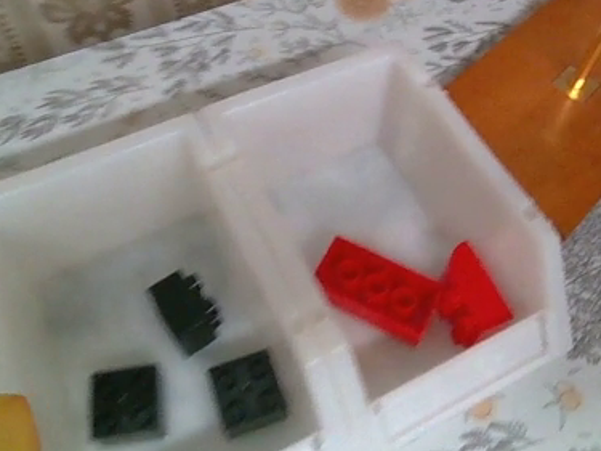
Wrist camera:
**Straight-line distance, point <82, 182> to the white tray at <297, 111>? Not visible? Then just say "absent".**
About 115 mm apart.

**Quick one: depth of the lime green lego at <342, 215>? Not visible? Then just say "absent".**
absent

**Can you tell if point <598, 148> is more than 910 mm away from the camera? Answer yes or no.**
no

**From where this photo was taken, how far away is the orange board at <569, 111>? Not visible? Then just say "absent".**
Approximately 394 mm.

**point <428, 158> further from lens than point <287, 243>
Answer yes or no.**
yes

